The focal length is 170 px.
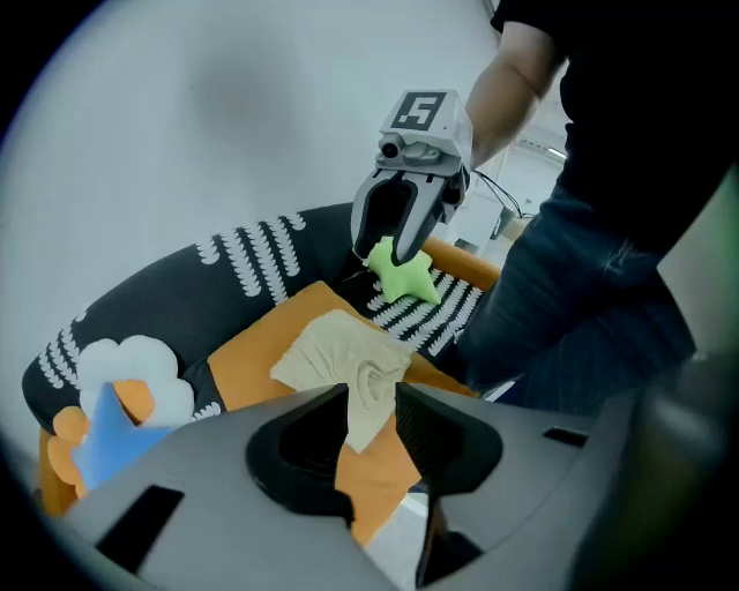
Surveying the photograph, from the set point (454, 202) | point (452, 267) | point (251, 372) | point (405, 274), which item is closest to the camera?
point (454, 202)

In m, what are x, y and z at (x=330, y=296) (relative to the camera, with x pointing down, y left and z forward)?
(-0.006, 0.113, 0.473)

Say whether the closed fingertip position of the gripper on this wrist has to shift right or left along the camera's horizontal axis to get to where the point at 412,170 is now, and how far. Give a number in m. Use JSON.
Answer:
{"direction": "right", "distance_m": 0.035}

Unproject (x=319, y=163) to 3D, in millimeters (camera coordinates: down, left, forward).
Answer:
(-432, 168, 463)

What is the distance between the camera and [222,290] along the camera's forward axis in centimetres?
36.9

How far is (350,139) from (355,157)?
0.07 m

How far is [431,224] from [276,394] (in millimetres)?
378

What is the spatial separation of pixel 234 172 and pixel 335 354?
49.8cm

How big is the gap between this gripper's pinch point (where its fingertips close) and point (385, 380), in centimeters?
18.3

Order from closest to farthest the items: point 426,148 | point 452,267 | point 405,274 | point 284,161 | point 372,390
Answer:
point 426,148, point 372,390, point 284,161, point 405,274, point 452,267

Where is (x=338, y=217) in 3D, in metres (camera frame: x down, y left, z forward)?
(-0.286, 0.116, 0.578)

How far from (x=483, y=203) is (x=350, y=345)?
1987mm

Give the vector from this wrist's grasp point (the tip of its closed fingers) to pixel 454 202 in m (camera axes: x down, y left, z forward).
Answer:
(-0.169, -0.091, 0.073)

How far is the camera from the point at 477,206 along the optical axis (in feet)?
5.05

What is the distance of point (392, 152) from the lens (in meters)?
0.16

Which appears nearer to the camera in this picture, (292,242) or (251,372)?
(251,372)

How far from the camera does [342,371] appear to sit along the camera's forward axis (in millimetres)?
281

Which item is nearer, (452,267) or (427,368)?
(427,368)

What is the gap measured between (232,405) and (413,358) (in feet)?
1.26

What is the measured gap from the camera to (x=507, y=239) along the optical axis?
2852 millimetres

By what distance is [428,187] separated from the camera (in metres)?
0.15

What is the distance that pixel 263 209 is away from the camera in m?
0.42

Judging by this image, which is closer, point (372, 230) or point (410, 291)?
point (372, 230)

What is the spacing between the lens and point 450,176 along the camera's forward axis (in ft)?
0.45

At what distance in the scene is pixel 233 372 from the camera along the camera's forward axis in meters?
0.30

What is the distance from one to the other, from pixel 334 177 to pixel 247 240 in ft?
1.20

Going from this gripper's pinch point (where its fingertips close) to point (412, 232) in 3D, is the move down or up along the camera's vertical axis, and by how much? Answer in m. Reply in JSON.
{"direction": "up", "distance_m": 0.114}
